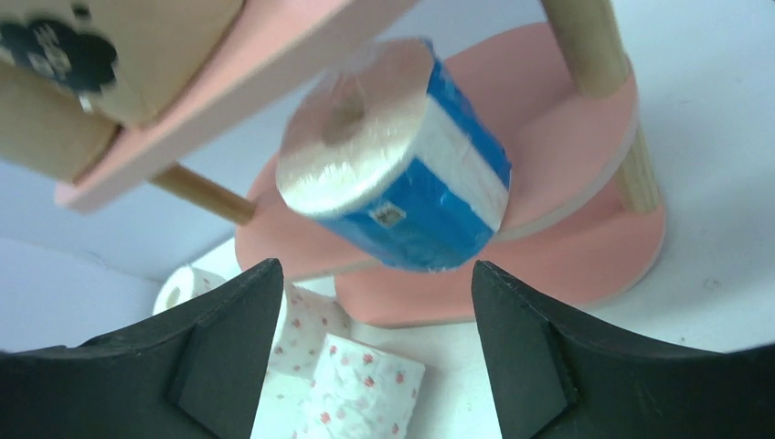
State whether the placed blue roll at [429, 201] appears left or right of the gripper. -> Right.
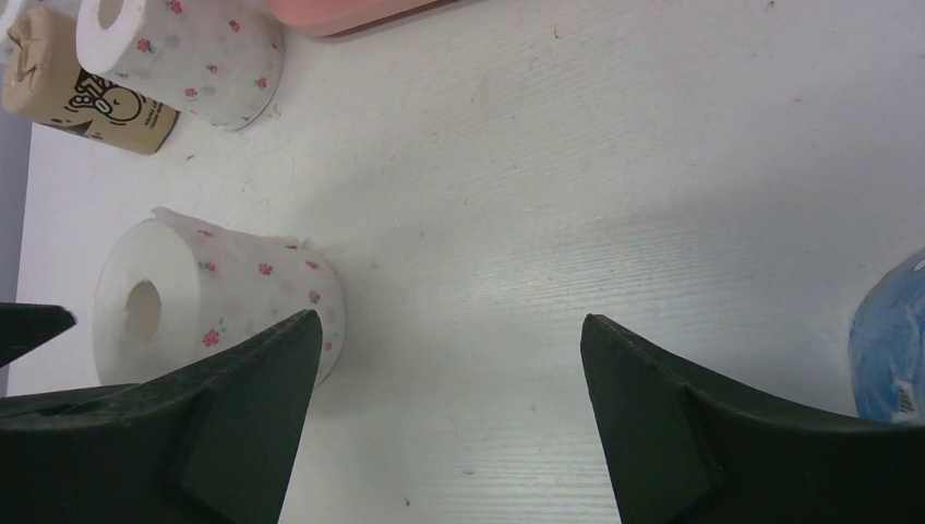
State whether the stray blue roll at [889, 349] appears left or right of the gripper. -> Right.
